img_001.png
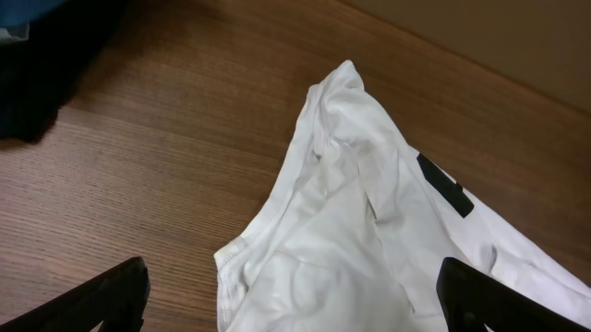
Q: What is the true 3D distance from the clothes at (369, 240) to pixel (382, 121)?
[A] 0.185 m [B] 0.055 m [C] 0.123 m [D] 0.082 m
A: [C]
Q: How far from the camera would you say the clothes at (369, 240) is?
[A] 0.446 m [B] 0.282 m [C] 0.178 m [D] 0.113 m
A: [B]
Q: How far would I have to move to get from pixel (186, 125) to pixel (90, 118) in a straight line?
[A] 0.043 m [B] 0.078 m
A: [B]
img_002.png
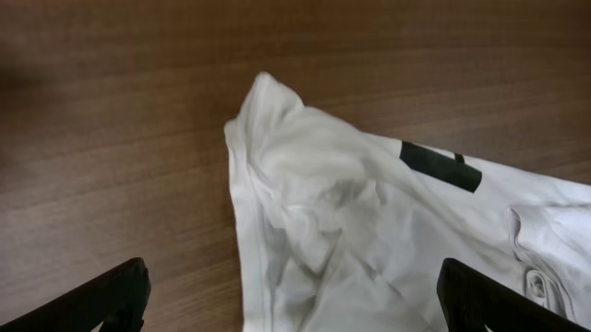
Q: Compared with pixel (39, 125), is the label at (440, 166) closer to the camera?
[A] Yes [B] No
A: [B]
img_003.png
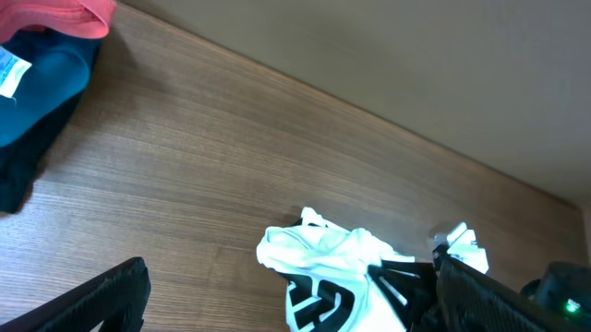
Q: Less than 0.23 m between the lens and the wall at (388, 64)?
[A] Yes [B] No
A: [B]
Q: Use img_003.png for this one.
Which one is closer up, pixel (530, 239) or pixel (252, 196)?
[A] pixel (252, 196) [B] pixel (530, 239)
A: [A]
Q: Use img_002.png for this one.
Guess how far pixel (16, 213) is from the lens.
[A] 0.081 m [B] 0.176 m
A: [B]
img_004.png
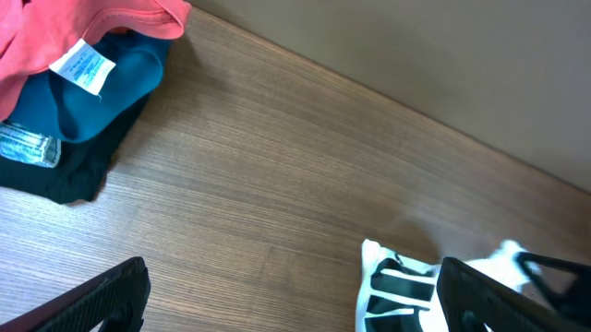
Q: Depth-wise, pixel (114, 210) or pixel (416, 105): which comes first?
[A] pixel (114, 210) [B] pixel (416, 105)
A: [A]
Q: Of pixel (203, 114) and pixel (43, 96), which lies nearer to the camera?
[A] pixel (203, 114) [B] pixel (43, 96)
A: [B]
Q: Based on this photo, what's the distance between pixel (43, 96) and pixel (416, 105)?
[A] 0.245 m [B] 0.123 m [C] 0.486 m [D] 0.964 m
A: [C]
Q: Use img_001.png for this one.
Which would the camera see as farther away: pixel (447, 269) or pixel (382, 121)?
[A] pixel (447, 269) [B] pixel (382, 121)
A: [B]
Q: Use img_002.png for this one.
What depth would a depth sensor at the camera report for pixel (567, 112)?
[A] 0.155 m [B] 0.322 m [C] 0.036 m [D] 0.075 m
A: [B]
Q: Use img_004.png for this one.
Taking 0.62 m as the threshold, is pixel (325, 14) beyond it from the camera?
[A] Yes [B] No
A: [B]
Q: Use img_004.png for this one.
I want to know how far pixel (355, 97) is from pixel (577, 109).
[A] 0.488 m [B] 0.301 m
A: [B]
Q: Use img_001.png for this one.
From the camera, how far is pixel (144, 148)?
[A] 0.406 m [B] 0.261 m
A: [B]
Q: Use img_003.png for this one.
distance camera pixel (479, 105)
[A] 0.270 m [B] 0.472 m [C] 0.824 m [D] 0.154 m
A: [B]
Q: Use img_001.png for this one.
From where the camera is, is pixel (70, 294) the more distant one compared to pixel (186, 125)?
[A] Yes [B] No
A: [B]
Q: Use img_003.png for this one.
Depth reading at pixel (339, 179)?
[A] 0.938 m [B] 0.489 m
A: [B]
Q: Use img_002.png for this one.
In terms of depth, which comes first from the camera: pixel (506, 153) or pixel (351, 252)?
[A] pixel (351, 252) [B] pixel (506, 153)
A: [A]
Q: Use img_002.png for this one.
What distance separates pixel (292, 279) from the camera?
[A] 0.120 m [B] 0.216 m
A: [B]
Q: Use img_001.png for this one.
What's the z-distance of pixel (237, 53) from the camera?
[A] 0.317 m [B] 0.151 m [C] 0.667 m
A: [A]
